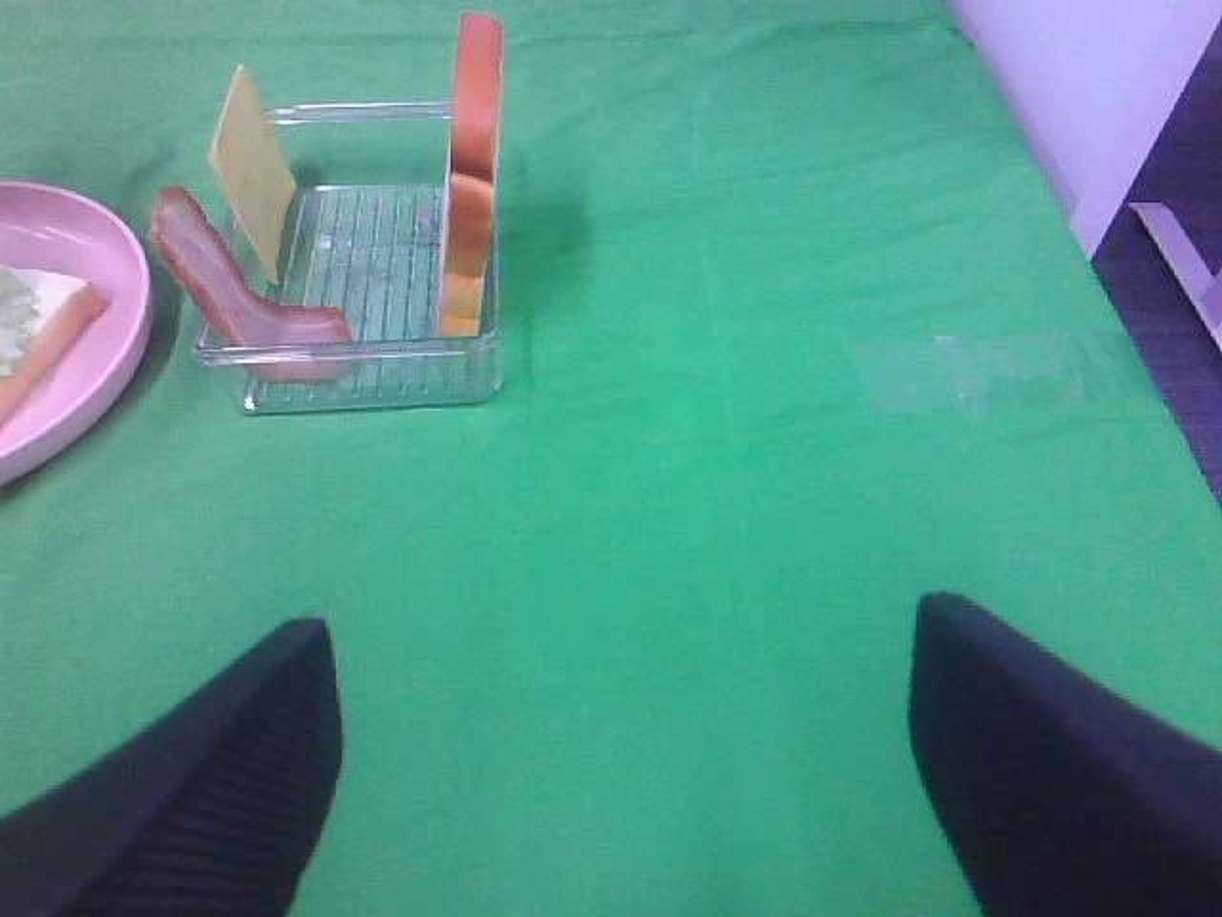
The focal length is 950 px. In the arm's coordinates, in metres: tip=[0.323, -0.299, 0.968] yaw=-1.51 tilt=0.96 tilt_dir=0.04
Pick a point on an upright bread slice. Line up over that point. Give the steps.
Upright bread slice: at (472, 172)
Spot straight below the gripper: below the picture
Gap right in the picture: about -0.049 m
Gap up in the picture: about 0.279 m
Picture right, in the arm's axes = (cos(yaw), sin(yaw)) = (cos(-1.51), sin(-1.51)) = (0.061, -0.998)
Picture up, in the arm's axes = (-sin(yaw), cos(yaw)) = (0.998, 0.061)
Move = gap right * picture right + gap up * picture up = -0.049 * (0.061, -0.998) + 0.279 * (0.998, 0.061) = (0.275, 0.066) m
Goal = tip + move = (0.323, -0.299) + (0.275, 0.066) = (0.598, -0.233) m
Length of the move = sqrt(0.275^2 + 0.066^2) = 0.283 m
Already lined up (within 0.02 m)? 0.283 >= 0.02, so no
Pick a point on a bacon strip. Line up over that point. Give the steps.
Bacon strip: at (220, 268)
Spot straight below the gripper: below the picture
Gap right in the picture: about -0.166 m
Gap up in the picture: about 0.268 m
Picture right, in the arm's axes = (cos(yaw), sin(yaw)) = (cos(-1.51), sin(-1.51)) = (0.061, -0.998)
Picture up, in the arm's axes = (-sin(yaw), cos(yaw)) = (0.998, 0.061)
Move = gap right * picture right + gap up * picture up = -0.166 * (0.061, -0.998) + 0.268 * (0.998, 0.061) = (0.257, 0.182) m
Goal = tip + move = (0.323, -0.299) + (0.257, 0.182) = (0.580, -0.117) m
Length of the move = sqrt(0.257^2 + 0.182^2) = 0.315 m
Already lined up (within 0.02 m)? 0.315 >= 0.02, so no
